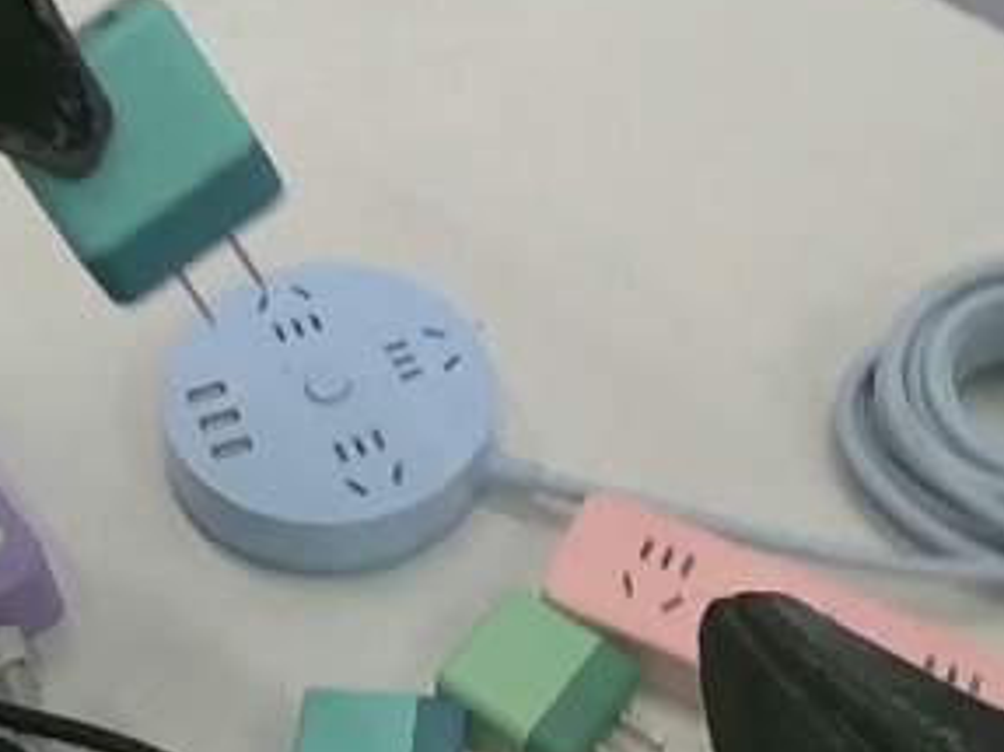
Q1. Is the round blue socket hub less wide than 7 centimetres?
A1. No

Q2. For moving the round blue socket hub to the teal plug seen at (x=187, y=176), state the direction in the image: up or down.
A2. up

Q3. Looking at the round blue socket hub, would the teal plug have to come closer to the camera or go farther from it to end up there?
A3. farther

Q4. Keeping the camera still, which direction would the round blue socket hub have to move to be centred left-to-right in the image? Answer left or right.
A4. right

